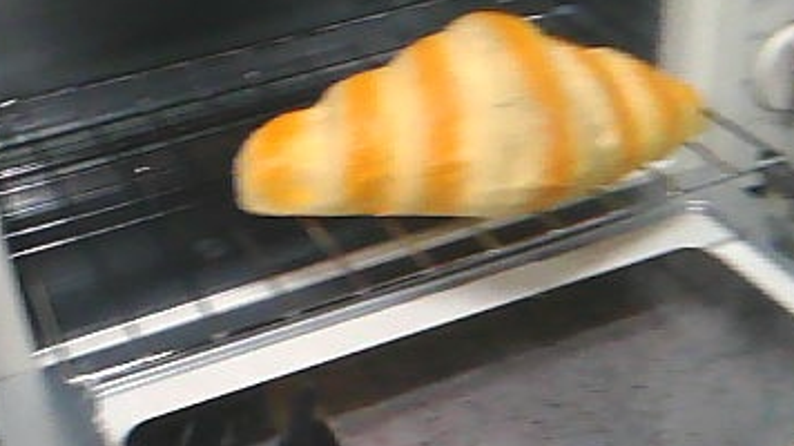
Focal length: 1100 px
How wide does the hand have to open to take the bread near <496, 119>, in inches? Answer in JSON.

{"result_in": 2.6}

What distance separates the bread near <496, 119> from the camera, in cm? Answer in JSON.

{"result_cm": 32.9}

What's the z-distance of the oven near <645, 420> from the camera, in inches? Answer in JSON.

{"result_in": 14.5}

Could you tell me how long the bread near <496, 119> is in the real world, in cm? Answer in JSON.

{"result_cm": 13.4}

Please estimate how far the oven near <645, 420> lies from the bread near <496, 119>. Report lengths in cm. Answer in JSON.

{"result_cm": 12.0}

